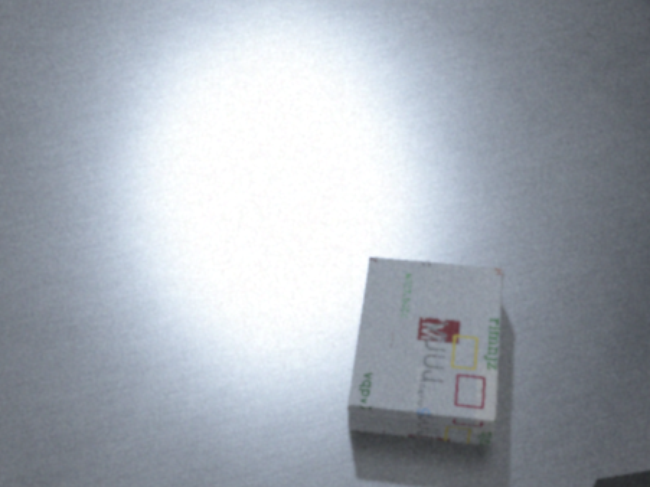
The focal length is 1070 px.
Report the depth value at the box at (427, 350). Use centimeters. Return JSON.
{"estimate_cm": 53.1}

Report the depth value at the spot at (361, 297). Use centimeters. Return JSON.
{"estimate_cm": 58.2}

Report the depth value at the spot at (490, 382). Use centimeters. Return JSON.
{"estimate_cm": 51.9}

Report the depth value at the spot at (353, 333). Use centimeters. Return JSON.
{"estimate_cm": 56.9}

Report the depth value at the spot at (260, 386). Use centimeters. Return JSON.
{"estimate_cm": 55.3}

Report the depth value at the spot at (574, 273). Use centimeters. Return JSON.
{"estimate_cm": 58.6}

